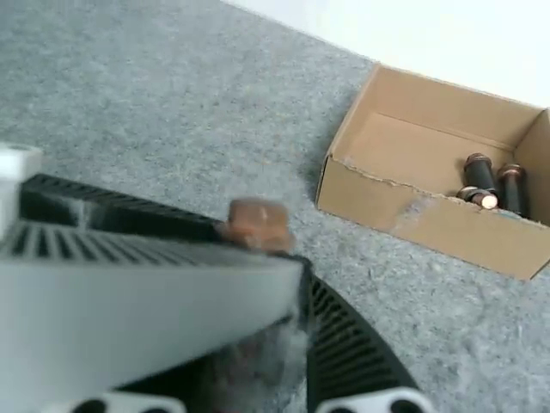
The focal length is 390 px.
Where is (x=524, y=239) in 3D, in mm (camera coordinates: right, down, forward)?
(142, 19, 231)

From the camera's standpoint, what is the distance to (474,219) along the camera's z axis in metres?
0.234

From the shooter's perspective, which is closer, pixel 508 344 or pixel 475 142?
pixel 508 344

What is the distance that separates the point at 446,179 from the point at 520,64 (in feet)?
0.554

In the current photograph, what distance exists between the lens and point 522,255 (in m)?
0.240

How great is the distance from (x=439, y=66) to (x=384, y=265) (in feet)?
0.932

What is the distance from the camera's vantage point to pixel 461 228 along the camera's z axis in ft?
0.794

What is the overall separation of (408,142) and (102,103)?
0.904ft

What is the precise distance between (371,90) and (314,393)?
29.8cm

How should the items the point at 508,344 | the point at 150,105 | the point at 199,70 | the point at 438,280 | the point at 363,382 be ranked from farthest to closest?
the point at 199,70 → the point at 150,105 → the point at 438,280 → the point at 508,344 → the point at 363,382

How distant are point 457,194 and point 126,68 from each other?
334 millimetres

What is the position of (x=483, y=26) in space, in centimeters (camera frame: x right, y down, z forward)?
(19.7, -17.9, 38.5)

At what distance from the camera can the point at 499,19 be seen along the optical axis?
1.226ft

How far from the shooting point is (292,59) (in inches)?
17.61

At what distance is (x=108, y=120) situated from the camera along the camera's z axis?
330 millimetres

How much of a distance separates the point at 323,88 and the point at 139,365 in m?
0.387

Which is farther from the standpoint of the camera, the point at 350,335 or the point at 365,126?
the point at 365,126

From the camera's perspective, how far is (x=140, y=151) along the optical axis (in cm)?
30.6

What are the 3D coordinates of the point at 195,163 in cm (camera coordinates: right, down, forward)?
(-7.0, -3.4, 30.3)

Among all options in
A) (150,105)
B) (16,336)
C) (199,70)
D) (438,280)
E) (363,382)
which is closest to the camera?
(16,336)

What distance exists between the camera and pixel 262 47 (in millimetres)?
462

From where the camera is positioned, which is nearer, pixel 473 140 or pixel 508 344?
pixel 508 344

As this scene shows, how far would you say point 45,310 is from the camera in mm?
48
